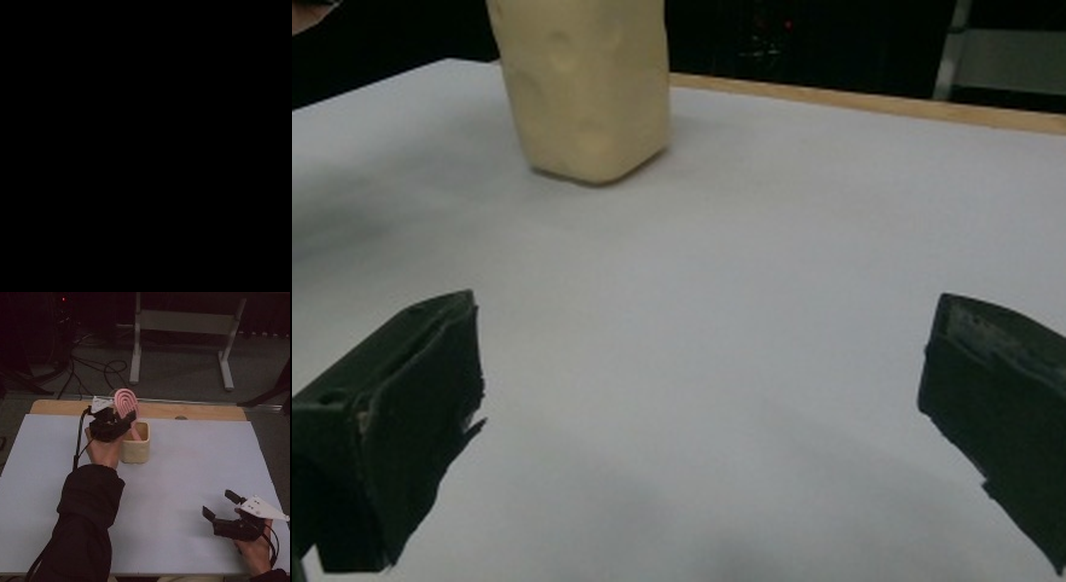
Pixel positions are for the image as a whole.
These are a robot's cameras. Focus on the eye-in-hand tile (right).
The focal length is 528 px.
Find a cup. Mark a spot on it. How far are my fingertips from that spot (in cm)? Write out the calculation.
Where the fingertips would meet: pixel (688, 321), depth: about 11.2 cm
Cup: pixel (588, 83), depth: about 28.7 cm
Ahead = object depth - fingertip depth = 28.7 - 11.2 = 17.5 cm
Right of the fingertips: about -4.1 cm
Down from the fingertips: about -11.9 cm
Straight-line distance = sqrt(ahead^2 + right^2 + down^2) = sqrt(17.5^2 + (-4.1)^2 + (-11.9)^2) = 21.6 cm
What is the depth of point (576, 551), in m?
0.15
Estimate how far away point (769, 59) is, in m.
1.77
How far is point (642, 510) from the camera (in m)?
0.16
